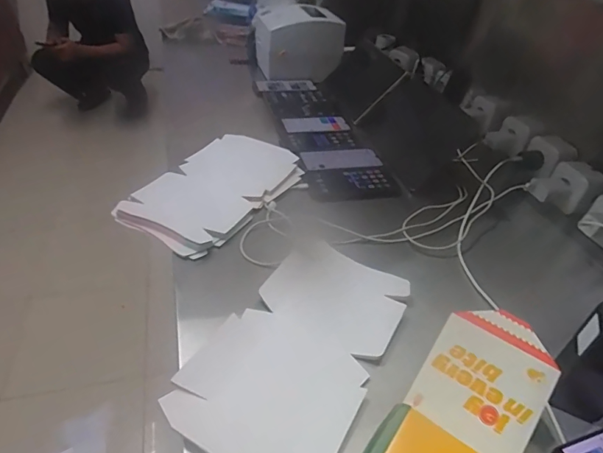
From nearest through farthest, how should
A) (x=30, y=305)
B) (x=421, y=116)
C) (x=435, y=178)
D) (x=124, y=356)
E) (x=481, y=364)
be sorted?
(x=481, y=364), (x=435, y=178), (x=421, y=116), (x=124, y=356), (x=30, y=305)

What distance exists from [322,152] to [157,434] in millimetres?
884

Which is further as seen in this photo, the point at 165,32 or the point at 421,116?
the point at 165,32

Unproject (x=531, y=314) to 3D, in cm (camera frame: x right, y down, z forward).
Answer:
(42.3, 16.2, 77.1)

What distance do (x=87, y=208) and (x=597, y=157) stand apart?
1840 mm

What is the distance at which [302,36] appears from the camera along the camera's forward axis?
112.7cm

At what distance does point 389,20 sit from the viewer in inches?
55.13

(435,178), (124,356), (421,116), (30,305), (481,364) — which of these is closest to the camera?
(481,364)

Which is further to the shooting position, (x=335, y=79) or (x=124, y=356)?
(x=124, y=356)

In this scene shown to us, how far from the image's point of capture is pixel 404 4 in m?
1.365

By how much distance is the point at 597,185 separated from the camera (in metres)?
0.748

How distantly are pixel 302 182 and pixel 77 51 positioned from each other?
2.265 meters

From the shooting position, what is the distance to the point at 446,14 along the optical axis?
4.557 ft

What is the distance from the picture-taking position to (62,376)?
4.360ft

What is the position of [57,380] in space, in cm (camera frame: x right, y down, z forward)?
(-76.1, 47.9, 131.9)

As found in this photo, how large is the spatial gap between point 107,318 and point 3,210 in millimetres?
781

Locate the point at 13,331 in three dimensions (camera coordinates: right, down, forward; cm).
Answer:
(-99.2, 36.3, 146.0)

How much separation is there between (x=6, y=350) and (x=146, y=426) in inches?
24.33

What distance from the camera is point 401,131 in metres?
1.176

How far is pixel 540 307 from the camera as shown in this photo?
30.20 inches

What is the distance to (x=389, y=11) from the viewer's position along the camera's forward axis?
1.382m

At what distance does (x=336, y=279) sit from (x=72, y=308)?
1300 mm

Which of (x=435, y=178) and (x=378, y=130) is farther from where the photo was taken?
(x=378, y=130)
